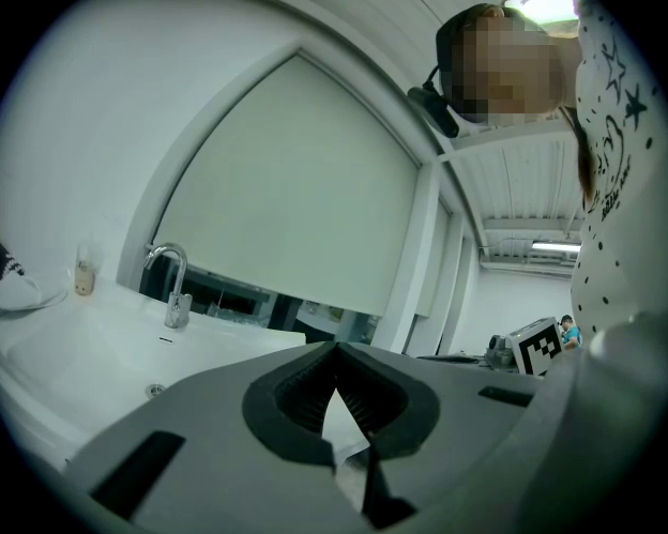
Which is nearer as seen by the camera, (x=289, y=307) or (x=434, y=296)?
(x=289, y=307)

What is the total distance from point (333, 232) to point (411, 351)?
1.781 meters

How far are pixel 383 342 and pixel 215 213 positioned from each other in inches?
54.27

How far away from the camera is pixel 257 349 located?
19.34 inches

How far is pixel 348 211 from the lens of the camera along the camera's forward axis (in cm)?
95.9

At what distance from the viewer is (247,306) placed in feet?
3.918

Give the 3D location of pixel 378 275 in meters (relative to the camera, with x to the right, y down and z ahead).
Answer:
(0.330, 0.064, 1.171)

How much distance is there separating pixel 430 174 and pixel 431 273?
103.6 cm

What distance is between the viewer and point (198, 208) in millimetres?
544

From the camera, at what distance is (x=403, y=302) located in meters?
1.181

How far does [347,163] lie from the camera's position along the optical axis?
91.3 cm

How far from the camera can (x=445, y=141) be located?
1045 mm

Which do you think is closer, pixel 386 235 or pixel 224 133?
pixel 224 133

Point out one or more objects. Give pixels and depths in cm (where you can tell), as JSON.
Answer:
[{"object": "pale roller blind", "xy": [288, 194], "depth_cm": 75.3}, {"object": "tap", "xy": [178, 310]}]

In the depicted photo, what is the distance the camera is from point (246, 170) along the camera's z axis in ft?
2.058

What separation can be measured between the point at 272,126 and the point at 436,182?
1.464 m

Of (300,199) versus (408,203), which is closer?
(300,199)

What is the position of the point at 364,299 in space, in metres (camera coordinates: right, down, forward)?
(0.216, 0.228, 1.120)
